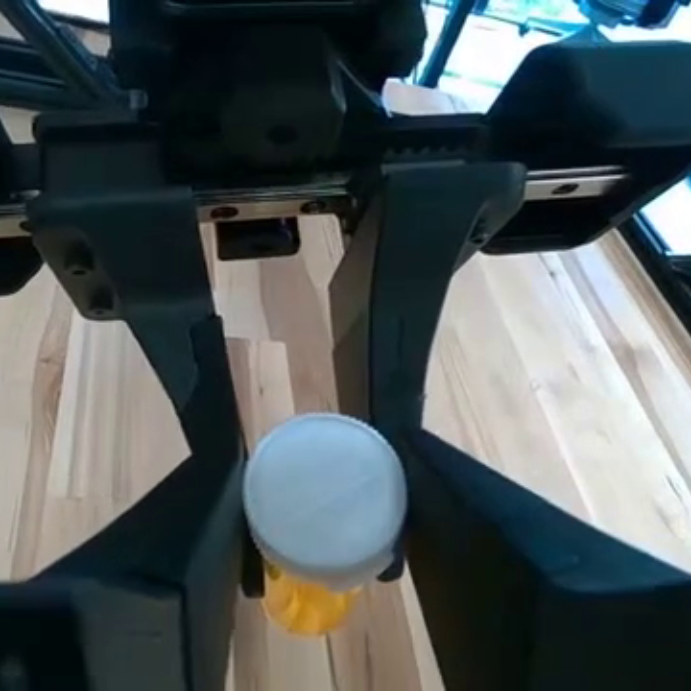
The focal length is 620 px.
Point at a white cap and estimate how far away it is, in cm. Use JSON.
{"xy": [325, 500], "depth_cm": 9.4}
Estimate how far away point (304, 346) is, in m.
0.397
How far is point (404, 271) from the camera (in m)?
0.125
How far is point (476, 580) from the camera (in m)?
0.073
